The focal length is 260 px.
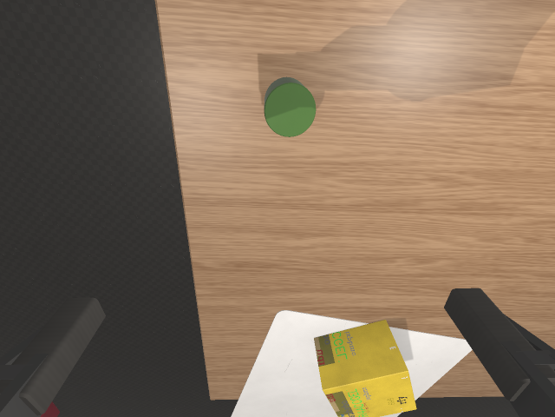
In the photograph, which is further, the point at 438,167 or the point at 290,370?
the point at 290,370

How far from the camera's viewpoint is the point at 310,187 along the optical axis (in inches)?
10.64

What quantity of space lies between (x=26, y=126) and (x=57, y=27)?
17.48 inches

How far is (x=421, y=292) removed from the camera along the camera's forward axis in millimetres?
359

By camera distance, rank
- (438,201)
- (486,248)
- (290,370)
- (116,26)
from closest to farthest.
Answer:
1. (438,201)
2. (486,248)
3. (290,370)
4. (116,26)

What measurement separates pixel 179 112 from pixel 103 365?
101.46 inches

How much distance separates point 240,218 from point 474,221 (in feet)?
0.866

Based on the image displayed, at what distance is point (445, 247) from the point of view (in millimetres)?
319

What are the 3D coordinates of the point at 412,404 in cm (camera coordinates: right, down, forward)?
(18.7, 27.1, 36.8)

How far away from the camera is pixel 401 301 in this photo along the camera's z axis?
366mm

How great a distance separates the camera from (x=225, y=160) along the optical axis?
25.2cm

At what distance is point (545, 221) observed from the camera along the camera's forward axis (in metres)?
0.304

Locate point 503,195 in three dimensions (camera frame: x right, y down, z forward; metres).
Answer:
(0.243, -0.014, 0.284)

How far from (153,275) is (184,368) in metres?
1.026

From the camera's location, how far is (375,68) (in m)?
0.216

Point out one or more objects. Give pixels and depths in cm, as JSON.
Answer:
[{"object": "box", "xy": [364, 372], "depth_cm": 33.8}, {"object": "cylinder", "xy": [289, 107], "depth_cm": 18.9}]

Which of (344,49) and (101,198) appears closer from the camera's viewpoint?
(344,49)

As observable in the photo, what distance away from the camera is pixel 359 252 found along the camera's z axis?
0.318 meters
